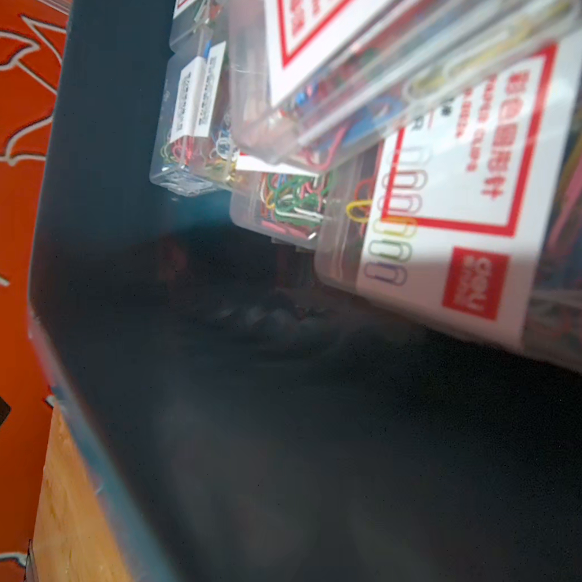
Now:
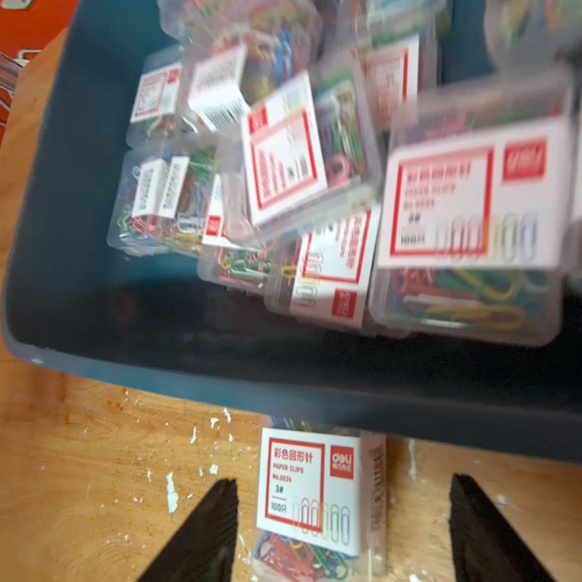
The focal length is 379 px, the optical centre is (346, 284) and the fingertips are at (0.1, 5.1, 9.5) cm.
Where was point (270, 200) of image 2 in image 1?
[304, 38]
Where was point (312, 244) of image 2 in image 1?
[404, 150]
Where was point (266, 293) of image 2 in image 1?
[320, 251]
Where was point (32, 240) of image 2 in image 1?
[60, 171]
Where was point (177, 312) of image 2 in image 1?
[240, 273]
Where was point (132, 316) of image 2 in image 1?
[183, 276]
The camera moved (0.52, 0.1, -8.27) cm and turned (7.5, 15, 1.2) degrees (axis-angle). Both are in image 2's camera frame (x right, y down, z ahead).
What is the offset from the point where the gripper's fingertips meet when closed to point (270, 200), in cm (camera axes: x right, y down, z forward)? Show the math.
Same point in image 1: (304, 38)
Lens distortion: small
Without the rotation = (304, 38) rotated by (-7.5, -15, -1.2) degrees = (200, 92)
Disparity in y = 92 - 200 = -108 px
Pixels from centre = 92 - 284 = -192 px
Depth = (focal length * move down - pixels from centre * move ahead) / disparity = (379 * 0.1 - (-192) * (-8.27)) / (-108) = (37.9 - 1587.84) / (-108) = -1549.94 / (-108) = 14.4 cm
Right of the camera: about -2.9 cm
Down from the camera: about -3.0 cm
From the fingertips = (right, down, depth) - fingertips = (-2.9, -3.0, 14.4) - (0.1, 5.1, 9.5) = (-3.0, -8.1, 4.9) cm
If I closed now, would that point be between the fingertips? no
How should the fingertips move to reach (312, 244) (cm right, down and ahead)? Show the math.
Same point in image 1: (404, 150)
Lens distortion: small
Without the rotation = (404, 150) rotated by (-7.5, -15, -1.2) degrees = (302, 204)
Disparity in y = 204 - 244 = -40 px
Pixels from centre = 204 - 284 = -80 px
Depth = (focal length * move down - pixels from centre * move ahead) / disparity = (379 * 0.1 - (-80) * (-8.27)) / (-40) = (37.9 - 661.6) / (-40) = -623.7 / (-40) = 15.6 cm
Right of the camera = (x - centre x) * depth / focal length = (312 - 346) * 15.6 / 379 = -1.4 cm
Down from the camera = (y - centre y) * depth / focal length = (244 - 284) * 15.6 / 379 = -1.6 cm
From the fingertips = (right, down, depth) - fingertips = (-1.4, -1.6, 15.6) - (0.1, 5.1, 9.5) = (-1.5, -6.7, 6.1) cm
If I closed now, would that point be between the fingertips? no
